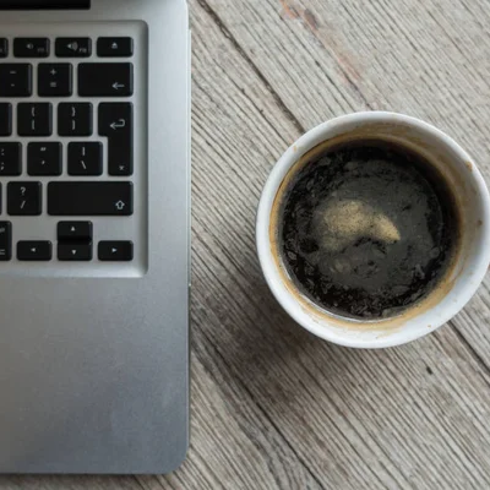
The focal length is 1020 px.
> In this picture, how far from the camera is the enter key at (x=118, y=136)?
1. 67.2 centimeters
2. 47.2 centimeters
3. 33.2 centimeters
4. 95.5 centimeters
2
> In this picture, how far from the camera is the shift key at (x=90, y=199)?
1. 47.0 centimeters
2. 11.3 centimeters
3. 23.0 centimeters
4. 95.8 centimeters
1
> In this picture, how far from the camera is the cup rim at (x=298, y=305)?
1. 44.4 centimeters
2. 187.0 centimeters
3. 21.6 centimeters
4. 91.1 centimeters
1
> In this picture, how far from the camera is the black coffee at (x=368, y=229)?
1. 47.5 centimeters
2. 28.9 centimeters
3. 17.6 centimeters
1
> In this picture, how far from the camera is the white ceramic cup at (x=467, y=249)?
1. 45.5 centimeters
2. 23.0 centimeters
1
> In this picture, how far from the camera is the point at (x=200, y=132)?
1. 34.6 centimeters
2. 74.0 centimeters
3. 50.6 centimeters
3
